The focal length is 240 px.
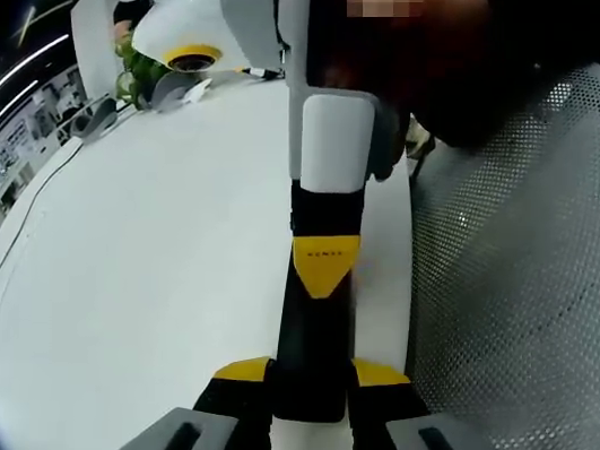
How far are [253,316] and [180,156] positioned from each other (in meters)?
0.237

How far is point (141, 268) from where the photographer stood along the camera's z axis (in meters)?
0.165

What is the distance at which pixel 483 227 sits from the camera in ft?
0.355

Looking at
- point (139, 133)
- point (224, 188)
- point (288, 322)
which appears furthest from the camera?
point (139, 133)

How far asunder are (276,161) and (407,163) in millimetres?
141

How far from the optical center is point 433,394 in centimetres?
9.0

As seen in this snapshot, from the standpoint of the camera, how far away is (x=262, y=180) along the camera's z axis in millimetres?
224

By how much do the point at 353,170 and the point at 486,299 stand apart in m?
0.098

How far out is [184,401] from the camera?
0.100m

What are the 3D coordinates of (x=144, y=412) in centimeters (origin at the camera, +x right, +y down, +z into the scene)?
(-10.3, 11.6, 9.1)

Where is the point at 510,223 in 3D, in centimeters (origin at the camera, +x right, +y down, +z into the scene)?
(10.9, -0.3, 8.9)

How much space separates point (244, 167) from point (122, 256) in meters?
0.152

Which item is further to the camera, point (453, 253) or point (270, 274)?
point (270, 274)

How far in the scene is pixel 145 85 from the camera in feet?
1.376

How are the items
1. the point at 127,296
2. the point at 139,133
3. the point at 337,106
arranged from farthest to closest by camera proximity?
1. the point at 139,133
2. the point at 127,296
3. the point at 337,106

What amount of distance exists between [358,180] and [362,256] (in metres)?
0.104

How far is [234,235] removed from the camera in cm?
18.1

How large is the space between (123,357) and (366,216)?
217 millimetres

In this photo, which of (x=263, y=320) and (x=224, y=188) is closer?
(x=263, y=320)

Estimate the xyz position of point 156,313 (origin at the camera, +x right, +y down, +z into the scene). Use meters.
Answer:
(-0.103, 0.061, 0.139)

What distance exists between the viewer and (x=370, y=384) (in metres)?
0.073

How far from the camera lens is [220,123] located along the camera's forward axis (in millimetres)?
330
